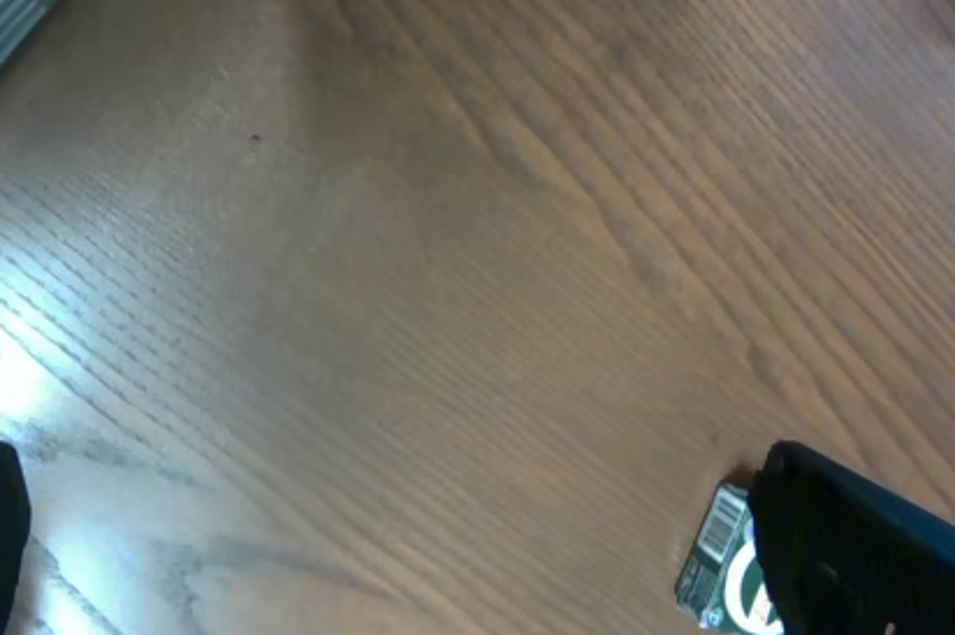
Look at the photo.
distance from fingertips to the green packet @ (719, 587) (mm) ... 337
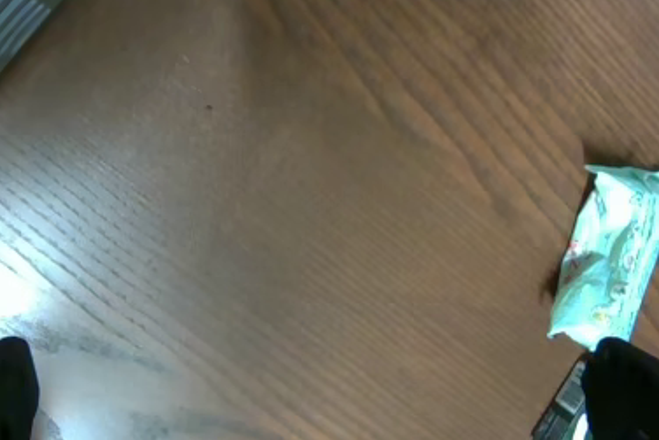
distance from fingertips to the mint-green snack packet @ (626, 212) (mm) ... 304
